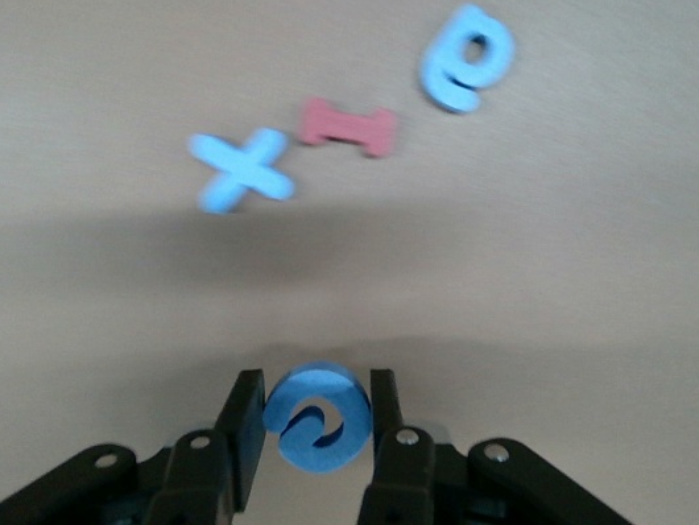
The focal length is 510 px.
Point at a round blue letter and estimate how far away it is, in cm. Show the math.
Position in the image: (317, 418)
Edge pixels: (289, 372), (349, 462)
Size in pixels = √((349 − 289)² + (462 − 372)²) = 108 px
True size ≈ 3.1 cm
Distance = focal length × true size / size in pixels = 510 × 3.1 / 108 = 14.6 cm
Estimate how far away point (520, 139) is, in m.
0.184
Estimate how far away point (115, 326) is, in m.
0.198
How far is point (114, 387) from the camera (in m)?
0.200
